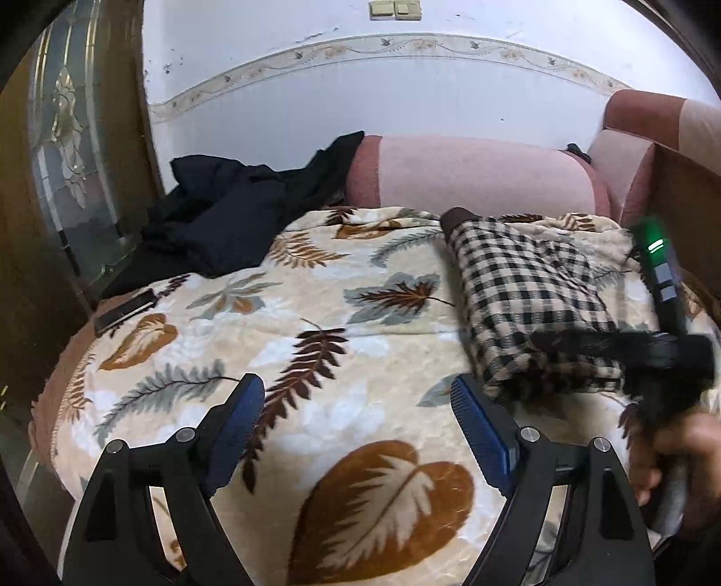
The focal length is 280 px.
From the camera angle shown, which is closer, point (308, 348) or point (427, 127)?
point (308, 348)

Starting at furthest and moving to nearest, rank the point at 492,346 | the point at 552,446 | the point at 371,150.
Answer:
the point at 371,150 > the point at 492,346 > the point at 552,446

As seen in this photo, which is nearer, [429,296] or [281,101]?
[429,296]

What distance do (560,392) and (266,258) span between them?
0.55 m

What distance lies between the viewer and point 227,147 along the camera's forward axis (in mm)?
898

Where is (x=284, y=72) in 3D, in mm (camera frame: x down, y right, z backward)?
(-820, -271, -713)

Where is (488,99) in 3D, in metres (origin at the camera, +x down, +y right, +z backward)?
(-0.690, 0.440, -0.685)

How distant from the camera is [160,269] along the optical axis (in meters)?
0.53

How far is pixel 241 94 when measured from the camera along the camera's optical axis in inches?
30.26

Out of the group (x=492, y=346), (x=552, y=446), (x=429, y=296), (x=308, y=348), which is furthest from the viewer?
(x=429, y=296)

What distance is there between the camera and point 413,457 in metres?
0.21

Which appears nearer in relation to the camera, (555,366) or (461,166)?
(555,366)

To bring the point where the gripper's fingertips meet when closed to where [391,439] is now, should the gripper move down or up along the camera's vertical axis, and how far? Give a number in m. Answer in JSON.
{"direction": "down", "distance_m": 0.089}

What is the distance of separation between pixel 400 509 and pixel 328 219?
1.870 feet

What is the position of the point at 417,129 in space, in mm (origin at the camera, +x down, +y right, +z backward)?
(-584, 194, -797)

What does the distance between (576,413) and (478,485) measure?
0.14m

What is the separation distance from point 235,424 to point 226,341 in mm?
269

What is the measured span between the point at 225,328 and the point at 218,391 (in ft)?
0.32

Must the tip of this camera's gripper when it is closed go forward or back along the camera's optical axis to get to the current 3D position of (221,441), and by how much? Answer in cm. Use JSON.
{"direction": "back", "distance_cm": 5.7}

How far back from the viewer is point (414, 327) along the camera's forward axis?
346 millimetres

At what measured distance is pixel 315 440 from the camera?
0.23 metres

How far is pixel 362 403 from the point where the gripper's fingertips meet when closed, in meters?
0.15

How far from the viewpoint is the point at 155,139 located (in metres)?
0.81

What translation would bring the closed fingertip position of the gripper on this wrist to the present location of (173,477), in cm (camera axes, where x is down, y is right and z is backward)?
(1.3, -5.1, 7.9)

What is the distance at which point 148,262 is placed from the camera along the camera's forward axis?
1.746 ft

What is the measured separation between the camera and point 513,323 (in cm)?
26.9

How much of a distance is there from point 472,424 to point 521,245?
0.40 meters
